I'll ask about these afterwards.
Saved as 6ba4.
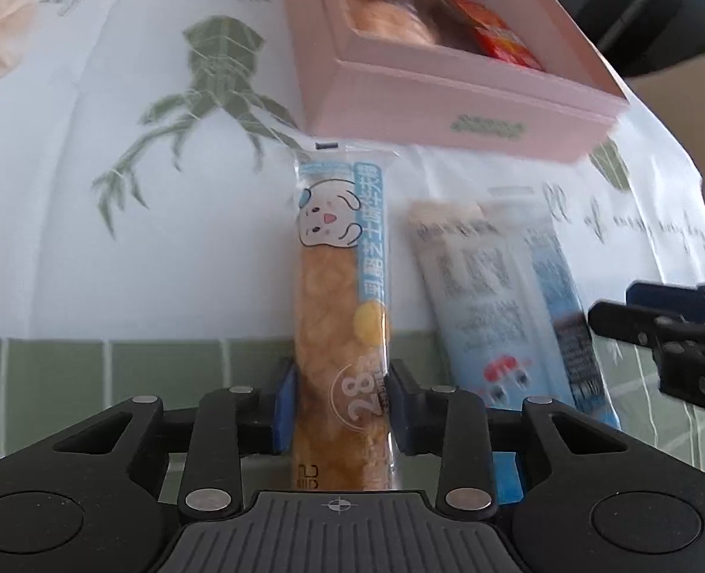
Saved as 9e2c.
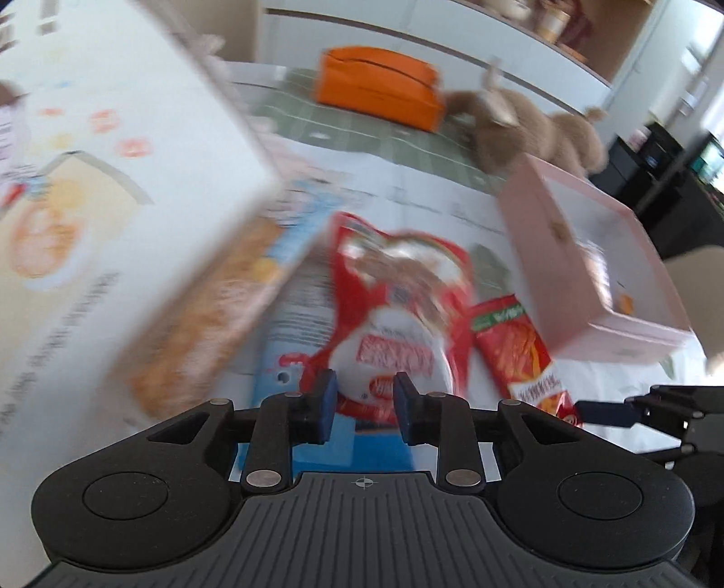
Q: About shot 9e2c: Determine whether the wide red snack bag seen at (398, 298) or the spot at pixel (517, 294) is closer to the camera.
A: The wide red snack bag seen at (398, 298).
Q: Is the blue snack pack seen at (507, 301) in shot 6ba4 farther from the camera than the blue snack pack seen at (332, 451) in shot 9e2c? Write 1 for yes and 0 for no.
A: 1
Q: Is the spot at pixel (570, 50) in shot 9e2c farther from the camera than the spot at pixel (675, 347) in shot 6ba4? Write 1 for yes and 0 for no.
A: 1
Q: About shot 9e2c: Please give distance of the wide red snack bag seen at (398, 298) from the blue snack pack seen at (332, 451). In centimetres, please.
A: 8.3 centimeters.
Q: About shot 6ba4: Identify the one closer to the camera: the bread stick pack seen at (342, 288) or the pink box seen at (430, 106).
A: The bread stick pack.
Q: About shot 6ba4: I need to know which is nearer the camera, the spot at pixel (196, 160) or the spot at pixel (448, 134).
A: The spot at pixel (196, 160).
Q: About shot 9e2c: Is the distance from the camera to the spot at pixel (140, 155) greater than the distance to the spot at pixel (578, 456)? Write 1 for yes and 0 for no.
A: 1
